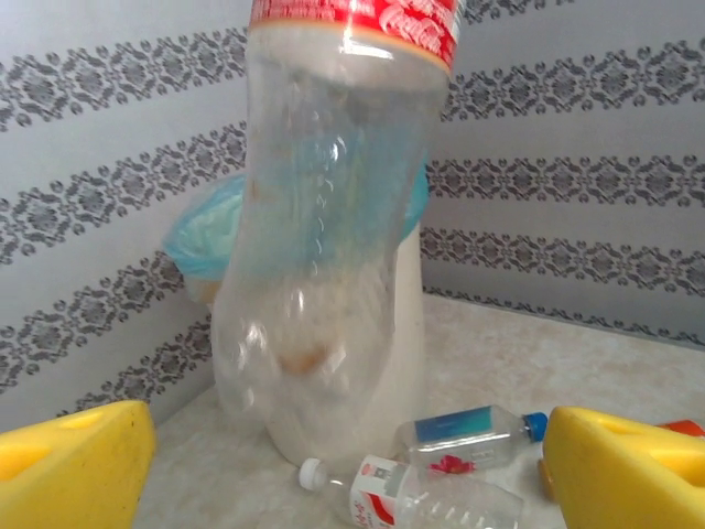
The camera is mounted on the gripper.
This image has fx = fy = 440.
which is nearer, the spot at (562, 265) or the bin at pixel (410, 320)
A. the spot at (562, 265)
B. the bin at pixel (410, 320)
B
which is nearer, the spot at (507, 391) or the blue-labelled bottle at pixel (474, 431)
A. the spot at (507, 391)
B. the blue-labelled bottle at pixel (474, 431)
B
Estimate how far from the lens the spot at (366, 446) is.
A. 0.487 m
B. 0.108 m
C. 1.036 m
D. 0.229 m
A
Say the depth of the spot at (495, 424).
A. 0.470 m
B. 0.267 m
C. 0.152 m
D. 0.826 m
A
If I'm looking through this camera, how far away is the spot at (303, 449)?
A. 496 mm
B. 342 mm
A
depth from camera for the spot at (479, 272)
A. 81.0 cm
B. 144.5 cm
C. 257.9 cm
A
